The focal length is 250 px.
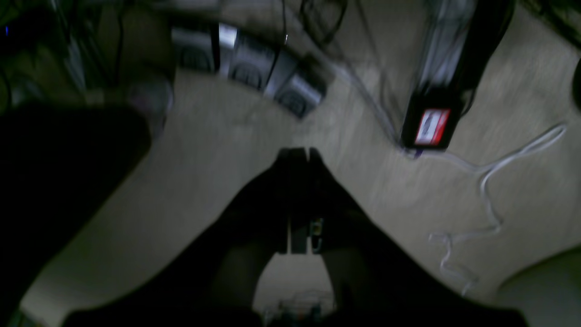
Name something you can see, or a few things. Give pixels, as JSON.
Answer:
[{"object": "beige carpeted floor", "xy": [218, 150]}, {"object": "loose white cable", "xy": [488, 200]}]

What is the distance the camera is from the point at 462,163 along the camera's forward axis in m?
0.632
